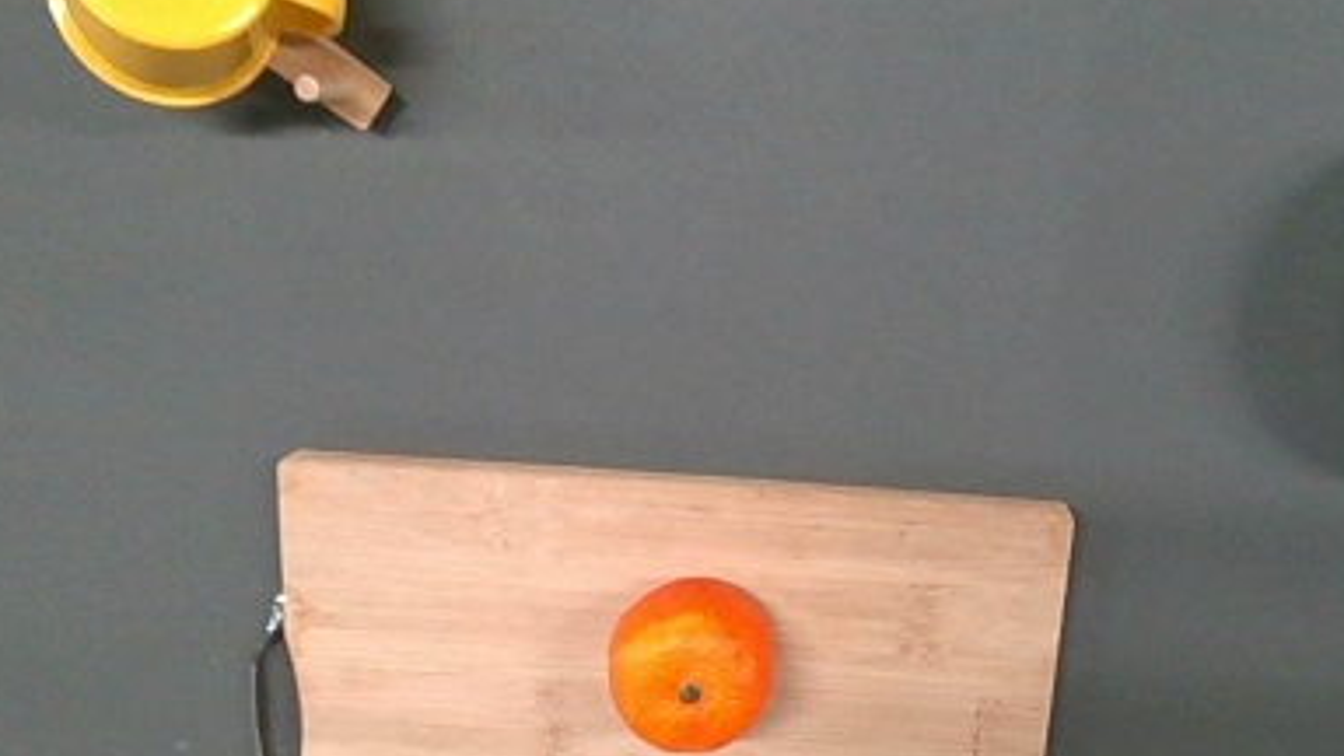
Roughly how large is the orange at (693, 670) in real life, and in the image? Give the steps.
Actual size ≈ 6.8 cm
Endpoints: (693, 579), (693, 750)
Size in the image = 750 - 579 = 171 px
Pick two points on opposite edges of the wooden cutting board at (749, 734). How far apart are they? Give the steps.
Actual size ≈ 32.1 cm
Endpoints: (303, 703), (1040, 755)
Size in the image = √((1040 - 303)² + (755 - 703)²) = 739 px
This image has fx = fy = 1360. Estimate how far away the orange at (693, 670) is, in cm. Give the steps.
Depth = focal length × actual size / size in the image = 1360 × 6.8 / 171 = 54.1 cm
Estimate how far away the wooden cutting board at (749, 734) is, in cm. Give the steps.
Depth = focal length × actual size / size in the image = 1360 × 32.1 / 739 = 59.1 cm
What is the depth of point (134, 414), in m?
0.57
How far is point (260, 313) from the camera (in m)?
0.56
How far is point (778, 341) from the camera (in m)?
0.55
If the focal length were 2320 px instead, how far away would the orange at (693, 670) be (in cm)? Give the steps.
Depth = focal length × actual size / size in the image = 2320 × 6.8 / 171 = 92.3 cm
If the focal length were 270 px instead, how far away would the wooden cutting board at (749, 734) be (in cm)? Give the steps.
Depth = focal length × actual size / size in the image = 270 × 32.1 / 739 = 11.7 cm
